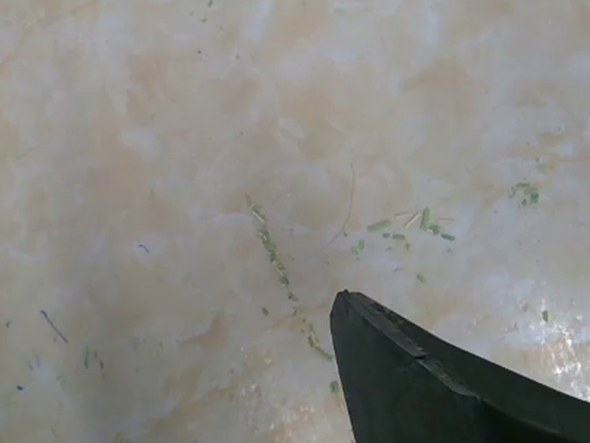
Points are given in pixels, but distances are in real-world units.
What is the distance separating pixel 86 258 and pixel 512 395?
273 millimetres

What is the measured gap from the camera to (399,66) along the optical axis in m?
0.310

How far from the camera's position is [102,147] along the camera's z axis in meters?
0.333

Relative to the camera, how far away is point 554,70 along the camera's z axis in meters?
0.297

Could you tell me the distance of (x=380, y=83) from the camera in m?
0.310

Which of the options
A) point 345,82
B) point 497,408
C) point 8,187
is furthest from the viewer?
point 8,187

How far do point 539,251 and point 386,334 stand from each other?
19.0 cm

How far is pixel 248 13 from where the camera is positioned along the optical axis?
32.8 cm

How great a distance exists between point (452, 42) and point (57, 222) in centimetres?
21.9

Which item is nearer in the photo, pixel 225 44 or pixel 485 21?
pixel 485 21

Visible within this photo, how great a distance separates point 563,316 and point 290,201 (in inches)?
4.91

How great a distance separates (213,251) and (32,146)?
0.126 m

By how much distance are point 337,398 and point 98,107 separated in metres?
0.196

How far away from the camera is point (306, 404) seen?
0.295m

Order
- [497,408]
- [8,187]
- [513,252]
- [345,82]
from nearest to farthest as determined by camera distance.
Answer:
[497,408]
[513,252]
[345,82]
[8,187]

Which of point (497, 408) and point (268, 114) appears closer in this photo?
point (497, 408)

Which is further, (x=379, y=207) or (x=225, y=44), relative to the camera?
(x=225, y=44)

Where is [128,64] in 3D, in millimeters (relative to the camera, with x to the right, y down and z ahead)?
(-92, -87, 337)

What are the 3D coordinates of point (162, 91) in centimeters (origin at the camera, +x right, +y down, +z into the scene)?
(-7.1, -7.0, 33.1)

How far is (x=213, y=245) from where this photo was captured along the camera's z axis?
314 millimetres

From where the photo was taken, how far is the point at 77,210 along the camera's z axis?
330mm

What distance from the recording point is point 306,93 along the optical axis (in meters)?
0.317

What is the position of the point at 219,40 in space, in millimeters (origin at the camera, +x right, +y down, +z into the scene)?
(-40, -96, 329)
